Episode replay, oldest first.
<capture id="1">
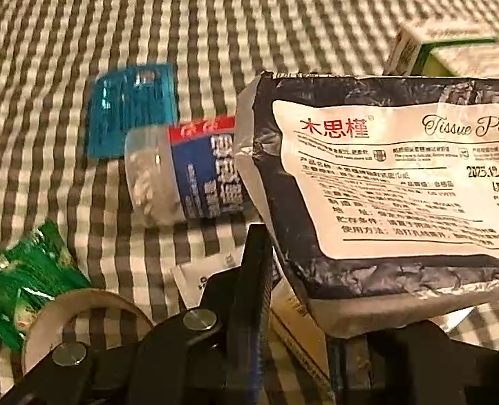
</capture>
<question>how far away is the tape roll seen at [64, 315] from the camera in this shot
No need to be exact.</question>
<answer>about 9 inches</answer>
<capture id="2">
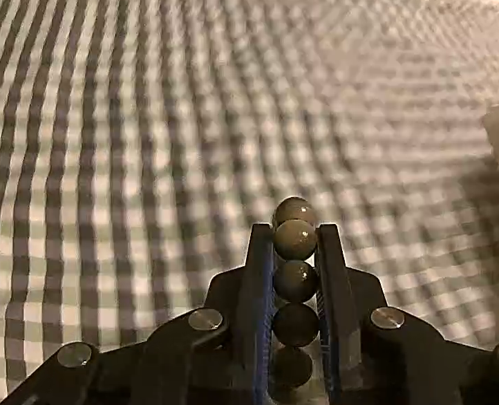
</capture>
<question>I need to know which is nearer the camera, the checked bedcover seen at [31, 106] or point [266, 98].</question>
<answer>the checked bedcover seen at [31, 106]</answer>
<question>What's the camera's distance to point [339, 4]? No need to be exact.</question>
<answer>about 16 inches</answer>
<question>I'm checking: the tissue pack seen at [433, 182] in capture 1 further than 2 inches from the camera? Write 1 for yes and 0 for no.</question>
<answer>1</answer>
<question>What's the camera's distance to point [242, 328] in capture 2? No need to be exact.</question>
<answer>about 3 inches</answer>
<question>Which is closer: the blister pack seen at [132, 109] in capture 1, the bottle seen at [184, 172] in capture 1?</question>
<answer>the bottle</answer>
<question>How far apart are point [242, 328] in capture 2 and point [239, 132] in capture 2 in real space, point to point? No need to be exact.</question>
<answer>about 9 inches</answer>
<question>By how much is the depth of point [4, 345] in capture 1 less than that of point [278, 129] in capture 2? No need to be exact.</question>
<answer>3 inches</answer>
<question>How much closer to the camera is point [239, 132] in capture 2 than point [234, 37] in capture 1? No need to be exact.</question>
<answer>4 inches</answer>
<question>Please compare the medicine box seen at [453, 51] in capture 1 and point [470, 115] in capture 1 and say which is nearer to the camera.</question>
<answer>point [470, 115] in capture 1</answer>
